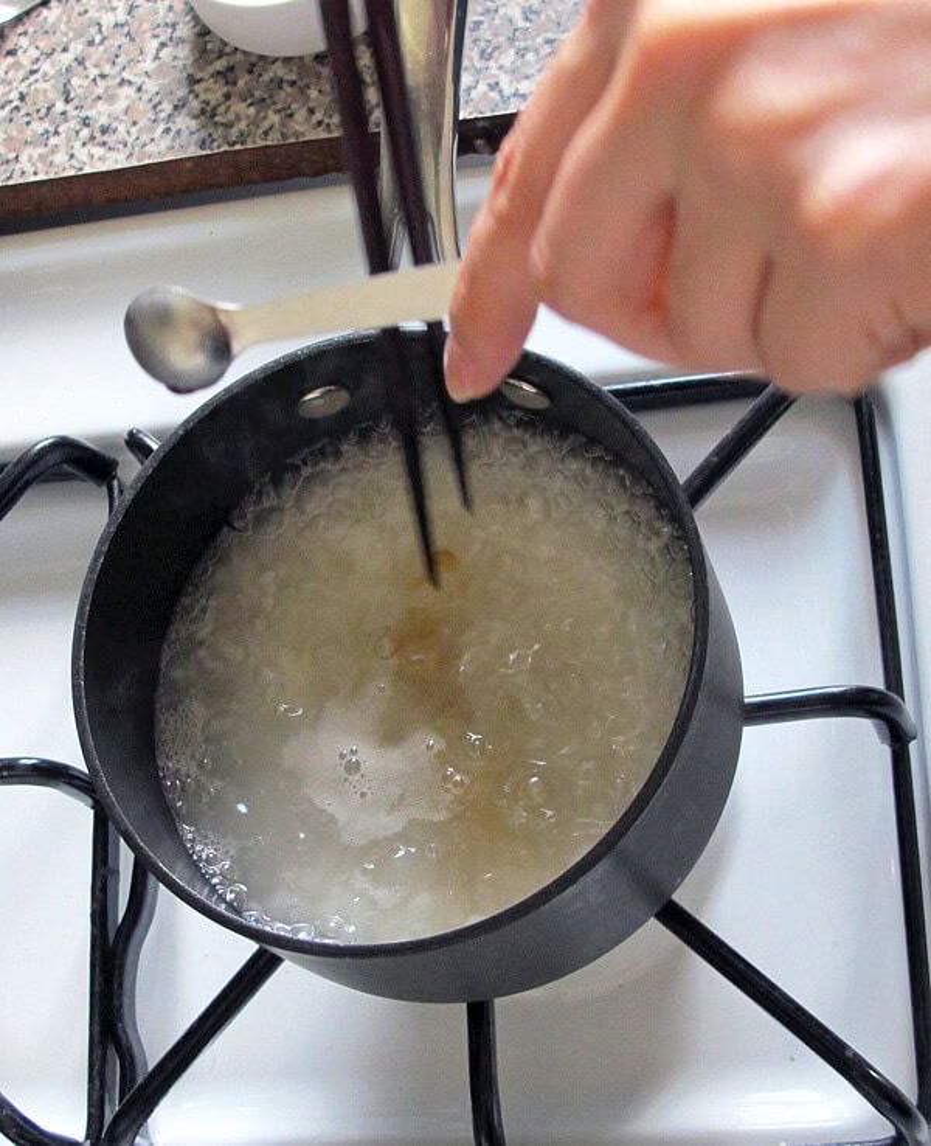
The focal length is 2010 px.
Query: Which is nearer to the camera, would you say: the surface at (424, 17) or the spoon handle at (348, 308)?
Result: the spoon handle at (348, 308)
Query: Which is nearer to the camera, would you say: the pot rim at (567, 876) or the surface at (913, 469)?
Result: the pot rim at (567, 876)
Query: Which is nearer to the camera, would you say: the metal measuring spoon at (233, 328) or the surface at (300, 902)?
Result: the metal measuring spoon at (233, 328)
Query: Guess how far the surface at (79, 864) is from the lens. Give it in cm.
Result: ~63 cm
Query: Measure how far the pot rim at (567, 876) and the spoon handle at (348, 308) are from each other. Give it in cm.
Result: ~14 cm
